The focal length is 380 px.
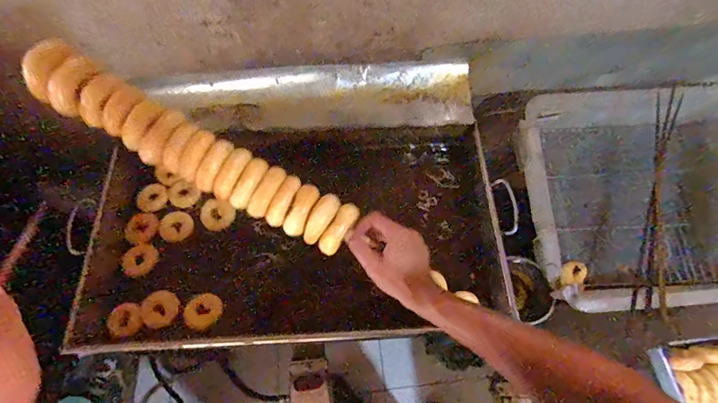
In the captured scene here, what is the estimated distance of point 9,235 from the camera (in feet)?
2.26

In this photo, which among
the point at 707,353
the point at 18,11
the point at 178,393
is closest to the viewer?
the point at 18,11

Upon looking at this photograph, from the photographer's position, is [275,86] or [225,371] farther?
[225,371]

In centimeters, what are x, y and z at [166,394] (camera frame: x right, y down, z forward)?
(-68.1, 68.3, 134.3)

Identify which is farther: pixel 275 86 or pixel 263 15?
pixel 275 86

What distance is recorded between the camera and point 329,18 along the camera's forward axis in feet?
2.55

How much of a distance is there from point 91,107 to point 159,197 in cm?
48.2

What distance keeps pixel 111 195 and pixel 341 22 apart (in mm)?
636

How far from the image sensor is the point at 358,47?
0.85m

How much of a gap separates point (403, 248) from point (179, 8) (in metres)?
0.62

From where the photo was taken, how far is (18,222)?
703 mm

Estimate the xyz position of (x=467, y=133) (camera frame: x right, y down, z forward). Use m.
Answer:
(0.255, -0.161, 0.894)

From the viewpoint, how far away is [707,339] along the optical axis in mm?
748

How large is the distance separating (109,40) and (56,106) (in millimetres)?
395

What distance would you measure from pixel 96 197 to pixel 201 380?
0.90 metres

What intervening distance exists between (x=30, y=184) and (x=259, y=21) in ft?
1.78

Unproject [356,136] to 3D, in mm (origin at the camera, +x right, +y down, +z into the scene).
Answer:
(-7, -165, 959)

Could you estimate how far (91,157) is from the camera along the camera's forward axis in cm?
82.9

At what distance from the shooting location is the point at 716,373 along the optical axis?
0.72 m

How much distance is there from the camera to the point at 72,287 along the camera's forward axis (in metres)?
0.74

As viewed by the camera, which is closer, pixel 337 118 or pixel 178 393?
pixel 337 118

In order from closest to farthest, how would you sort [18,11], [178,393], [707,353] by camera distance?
[18,11] → [707,353] → [178,393]

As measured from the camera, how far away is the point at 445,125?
0.92m
